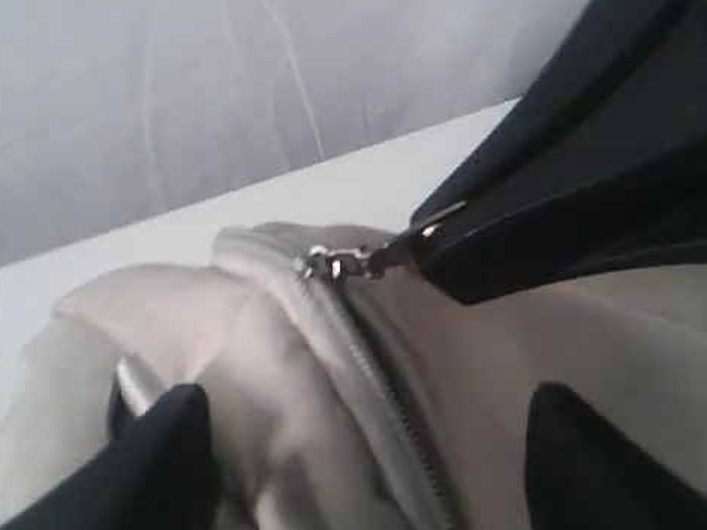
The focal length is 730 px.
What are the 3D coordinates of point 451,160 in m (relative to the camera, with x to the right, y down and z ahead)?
(0.082, -0.087, 0.609)

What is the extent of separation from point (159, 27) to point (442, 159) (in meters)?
0.263

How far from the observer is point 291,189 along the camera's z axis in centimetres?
62.6

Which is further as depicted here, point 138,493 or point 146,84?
point 146,84

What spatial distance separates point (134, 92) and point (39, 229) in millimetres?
158

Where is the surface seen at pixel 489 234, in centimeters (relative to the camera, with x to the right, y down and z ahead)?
(2.9, -0.7, 15.7)

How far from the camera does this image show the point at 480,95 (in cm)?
76.7

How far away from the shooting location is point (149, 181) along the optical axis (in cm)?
69.6

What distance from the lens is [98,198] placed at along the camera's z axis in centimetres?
68.7

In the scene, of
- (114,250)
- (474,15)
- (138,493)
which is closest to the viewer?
(138,493)

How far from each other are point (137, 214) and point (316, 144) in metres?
0.188

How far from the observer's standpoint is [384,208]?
0.575m

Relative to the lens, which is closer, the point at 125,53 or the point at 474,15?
the point at 125,53

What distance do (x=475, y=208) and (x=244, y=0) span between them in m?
0.534

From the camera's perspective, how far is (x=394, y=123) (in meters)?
0.756

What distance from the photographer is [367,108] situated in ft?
2.412

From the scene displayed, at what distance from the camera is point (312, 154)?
0.746 m

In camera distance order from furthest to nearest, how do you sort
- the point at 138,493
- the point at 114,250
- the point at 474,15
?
1. the point at 474,15
2. the point at 114,250
3. the point at 138,493

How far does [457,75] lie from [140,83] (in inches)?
12.29

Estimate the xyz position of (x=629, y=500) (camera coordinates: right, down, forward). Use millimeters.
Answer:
(30, 26, 82)

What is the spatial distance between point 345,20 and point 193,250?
0.261 metres

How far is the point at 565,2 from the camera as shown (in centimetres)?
73.0

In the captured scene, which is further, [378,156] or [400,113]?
[400,113]
